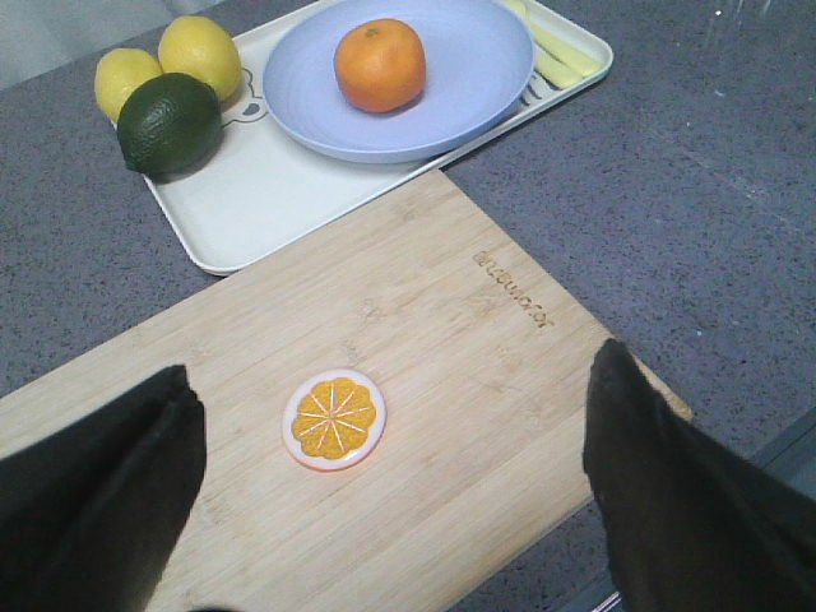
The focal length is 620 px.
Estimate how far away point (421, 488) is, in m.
0.314
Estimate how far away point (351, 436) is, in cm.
33.0
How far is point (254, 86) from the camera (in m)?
0.558
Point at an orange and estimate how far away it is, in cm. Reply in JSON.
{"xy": [380, 56], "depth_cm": 46.5}
